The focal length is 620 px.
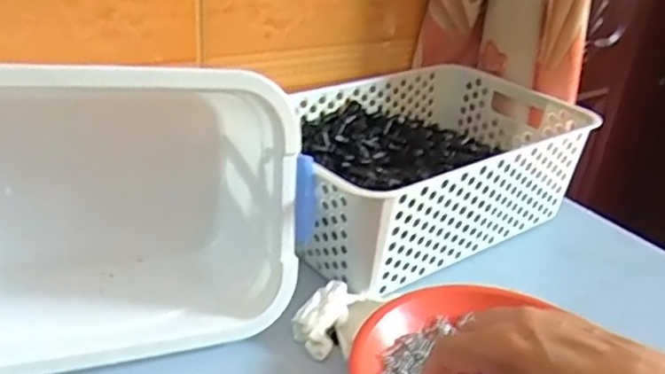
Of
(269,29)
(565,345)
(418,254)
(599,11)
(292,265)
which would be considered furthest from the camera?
(599,11)

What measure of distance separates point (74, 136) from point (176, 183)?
0.284 feet

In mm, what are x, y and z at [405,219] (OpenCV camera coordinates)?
(56, 25, 473)

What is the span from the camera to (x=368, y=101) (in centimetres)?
66.0

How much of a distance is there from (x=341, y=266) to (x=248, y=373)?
4.56 inches

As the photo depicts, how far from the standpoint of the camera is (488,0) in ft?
2.195

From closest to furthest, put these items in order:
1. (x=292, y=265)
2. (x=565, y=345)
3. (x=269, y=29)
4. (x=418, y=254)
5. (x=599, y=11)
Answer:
(x=565, y=345) < (x=292, y=265) < (x=418, y=254) < (x=269, y=29) < (x=599, y=11)

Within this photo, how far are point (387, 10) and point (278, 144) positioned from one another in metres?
0.269

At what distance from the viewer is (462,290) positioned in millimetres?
496

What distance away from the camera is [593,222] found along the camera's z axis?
0.641 meters

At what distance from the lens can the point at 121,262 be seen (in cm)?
51.4

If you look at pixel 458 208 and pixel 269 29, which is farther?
pixel 269 29

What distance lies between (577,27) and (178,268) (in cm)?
44.6

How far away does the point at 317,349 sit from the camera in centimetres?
45.1

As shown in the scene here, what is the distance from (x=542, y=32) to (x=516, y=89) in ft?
0.214

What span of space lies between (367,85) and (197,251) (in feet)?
0.832

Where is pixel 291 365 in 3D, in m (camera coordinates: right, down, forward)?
(-0.029, 0.128, 0.444)

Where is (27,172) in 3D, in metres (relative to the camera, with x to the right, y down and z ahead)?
(-0.233, -0.011, 0.474)

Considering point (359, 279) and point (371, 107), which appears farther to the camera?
point (371, 107)

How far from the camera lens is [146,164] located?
504 millimetres

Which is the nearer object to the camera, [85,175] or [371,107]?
[85,175]

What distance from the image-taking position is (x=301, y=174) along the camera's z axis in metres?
0.464

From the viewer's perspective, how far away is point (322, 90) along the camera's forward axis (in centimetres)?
61.9
